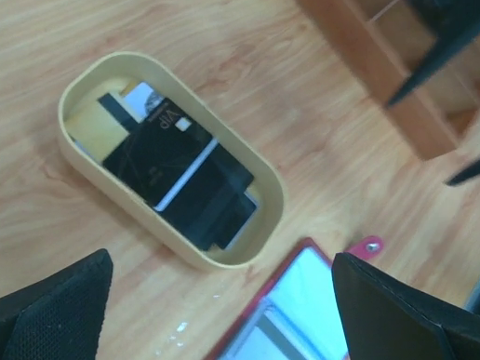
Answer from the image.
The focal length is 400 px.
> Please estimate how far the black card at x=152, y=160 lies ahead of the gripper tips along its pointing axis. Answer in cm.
Roughly 15.0 centimetres
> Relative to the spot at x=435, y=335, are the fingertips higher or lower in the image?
Higher
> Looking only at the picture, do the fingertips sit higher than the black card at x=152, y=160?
No
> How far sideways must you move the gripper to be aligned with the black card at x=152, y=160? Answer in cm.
5.9 centimetres to the left
